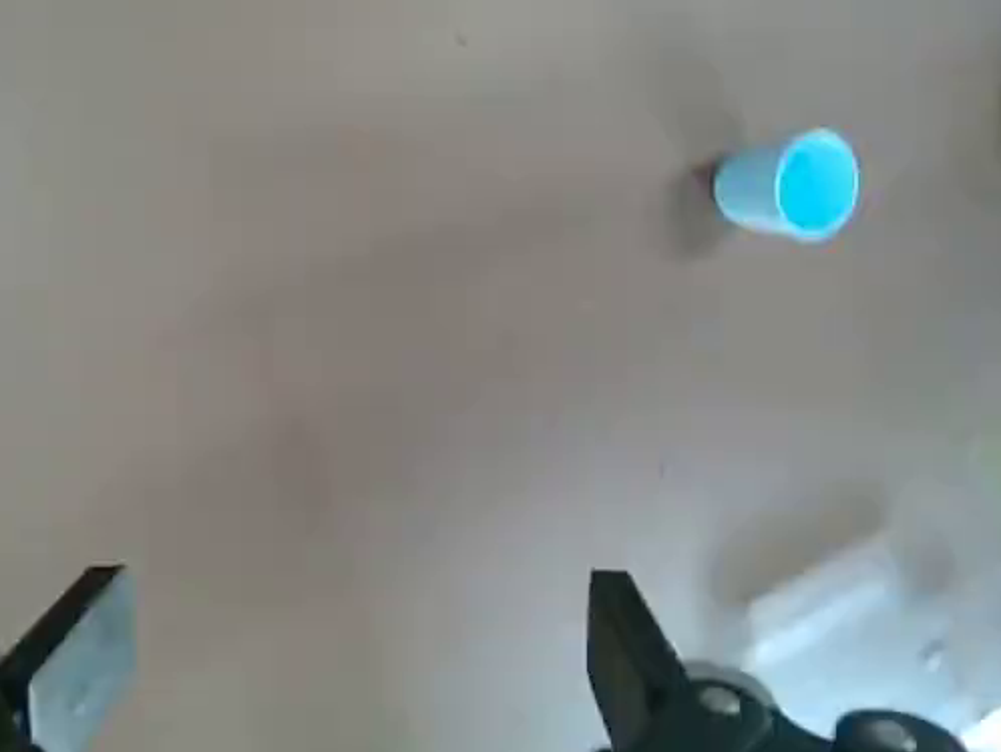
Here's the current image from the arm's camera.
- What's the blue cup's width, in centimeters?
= 7.3
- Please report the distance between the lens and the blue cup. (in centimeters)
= 61.1
